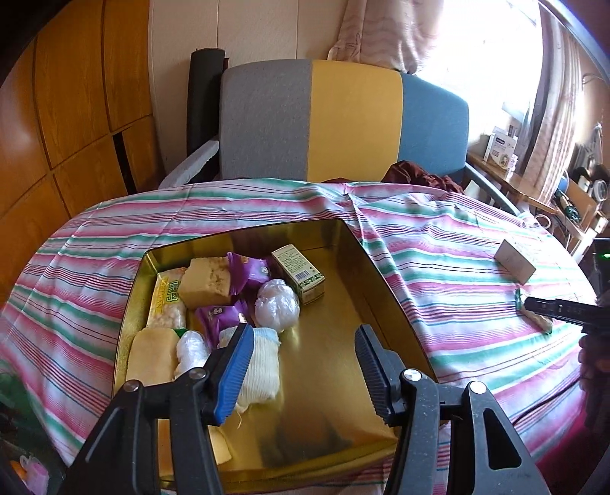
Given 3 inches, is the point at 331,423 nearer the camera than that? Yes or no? no
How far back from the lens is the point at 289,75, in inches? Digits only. 27.7
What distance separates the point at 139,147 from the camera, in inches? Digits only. 33.9
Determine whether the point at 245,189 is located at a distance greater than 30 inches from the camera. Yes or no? no
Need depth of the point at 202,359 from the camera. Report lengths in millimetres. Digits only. 184
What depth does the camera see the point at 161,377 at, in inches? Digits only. 6.5
